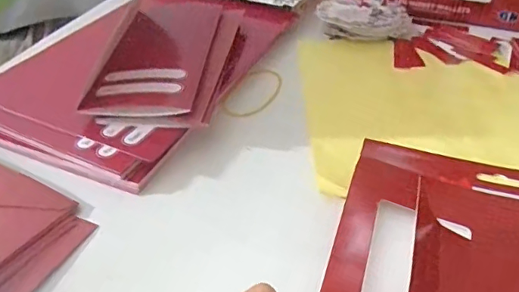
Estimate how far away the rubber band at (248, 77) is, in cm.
43.0
